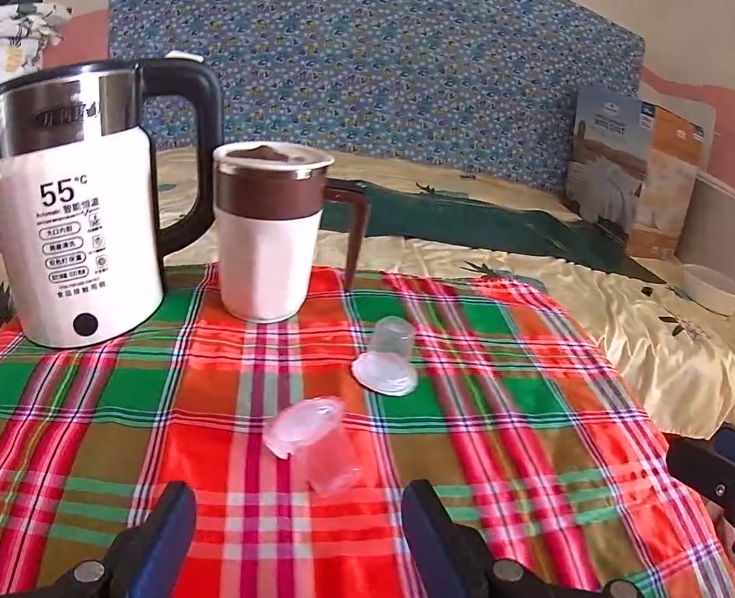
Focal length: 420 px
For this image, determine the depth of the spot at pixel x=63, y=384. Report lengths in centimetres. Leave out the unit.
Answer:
23.1
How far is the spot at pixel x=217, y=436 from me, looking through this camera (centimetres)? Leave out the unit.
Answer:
22.3
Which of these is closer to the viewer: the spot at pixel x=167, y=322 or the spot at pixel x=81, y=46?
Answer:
spot at pixel x=167, y=322
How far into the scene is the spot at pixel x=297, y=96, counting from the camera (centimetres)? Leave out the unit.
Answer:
128.4
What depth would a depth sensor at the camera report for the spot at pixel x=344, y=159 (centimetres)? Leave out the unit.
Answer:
133.1
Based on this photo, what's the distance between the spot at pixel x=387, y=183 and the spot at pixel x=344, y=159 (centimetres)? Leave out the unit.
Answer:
21.1
